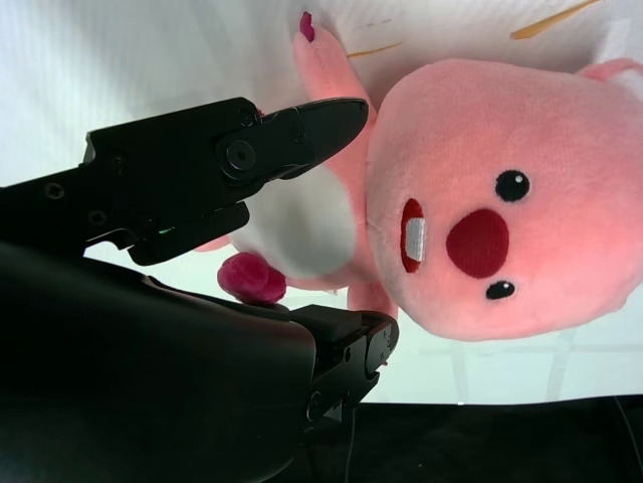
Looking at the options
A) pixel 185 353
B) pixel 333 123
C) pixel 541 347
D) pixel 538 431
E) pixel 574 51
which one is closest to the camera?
pixel 185 353

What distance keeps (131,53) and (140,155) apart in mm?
154

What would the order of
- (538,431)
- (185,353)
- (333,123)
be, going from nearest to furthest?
(185,353)
(333,123)
(538,431)

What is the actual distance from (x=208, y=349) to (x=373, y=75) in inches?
6.30

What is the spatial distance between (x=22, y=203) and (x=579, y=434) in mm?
797

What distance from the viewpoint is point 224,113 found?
0.283 feet

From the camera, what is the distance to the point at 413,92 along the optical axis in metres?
0.143

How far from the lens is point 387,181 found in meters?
0.146

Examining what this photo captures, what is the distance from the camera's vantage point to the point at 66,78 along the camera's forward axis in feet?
0.680

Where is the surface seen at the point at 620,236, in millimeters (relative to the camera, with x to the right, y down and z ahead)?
(96, -2, 126)

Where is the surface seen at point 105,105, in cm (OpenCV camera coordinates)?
(-12.0, -7.7, 21.6)

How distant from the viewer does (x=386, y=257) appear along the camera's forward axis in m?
0.149

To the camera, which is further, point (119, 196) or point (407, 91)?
point (407, 91)

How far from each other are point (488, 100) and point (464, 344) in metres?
0.267

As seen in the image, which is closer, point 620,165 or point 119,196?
point 119,196

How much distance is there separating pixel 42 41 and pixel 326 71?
0.149 metres

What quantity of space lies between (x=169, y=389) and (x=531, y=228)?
117 mm

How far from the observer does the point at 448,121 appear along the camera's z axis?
0.441 ft

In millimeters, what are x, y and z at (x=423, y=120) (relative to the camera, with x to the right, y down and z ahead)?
(35, -43, 138)

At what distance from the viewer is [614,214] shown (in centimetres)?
12.5

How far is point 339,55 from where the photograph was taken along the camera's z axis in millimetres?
158

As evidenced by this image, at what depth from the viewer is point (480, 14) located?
16.6 cm

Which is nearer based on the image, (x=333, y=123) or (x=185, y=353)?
(x=185, y=353)
